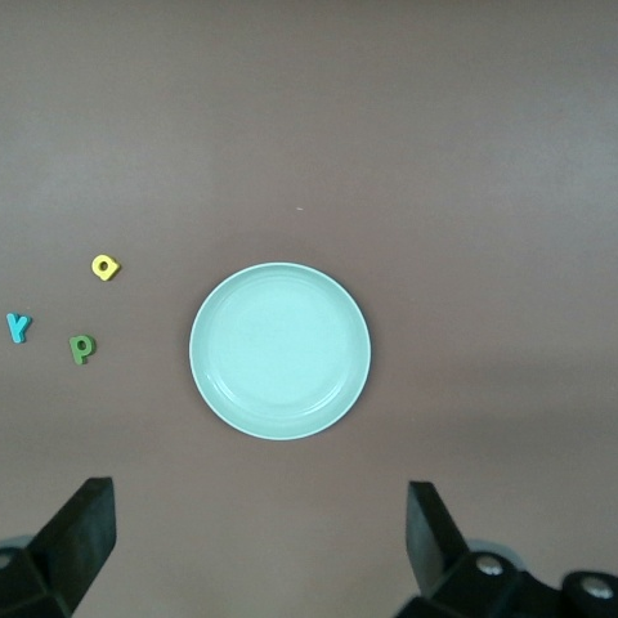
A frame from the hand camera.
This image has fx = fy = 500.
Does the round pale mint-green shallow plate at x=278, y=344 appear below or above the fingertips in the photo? above
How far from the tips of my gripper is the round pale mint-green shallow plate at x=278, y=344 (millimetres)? 403
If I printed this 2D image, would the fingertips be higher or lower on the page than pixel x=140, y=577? higher
